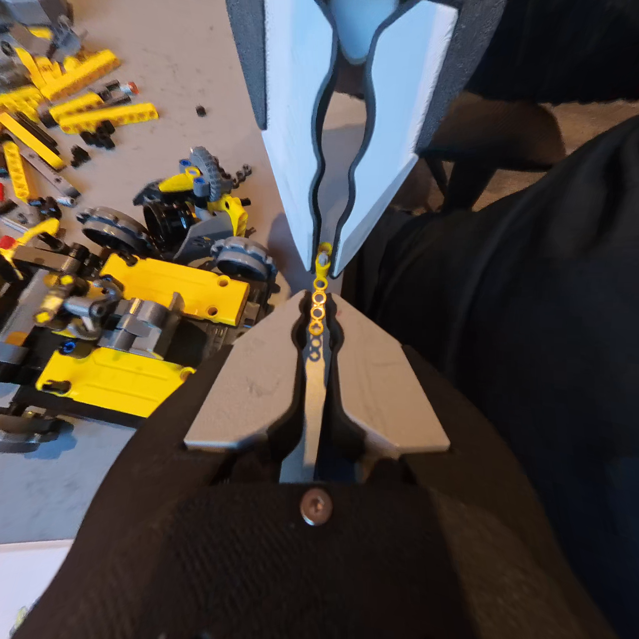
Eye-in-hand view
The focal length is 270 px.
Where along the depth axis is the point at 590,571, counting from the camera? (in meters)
0.115 meters from the camera.
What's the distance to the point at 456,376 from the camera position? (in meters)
Estimated at 0.158 meters.
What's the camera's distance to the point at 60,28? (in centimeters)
Its depth is about 23.2 centimeters.
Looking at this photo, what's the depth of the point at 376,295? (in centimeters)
Approximately 25.6 centimeters.
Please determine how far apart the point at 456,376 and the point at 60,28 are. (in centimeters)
Somewhere around 42.3 centimeters.
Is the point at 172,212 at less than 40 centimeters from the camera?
Yes.
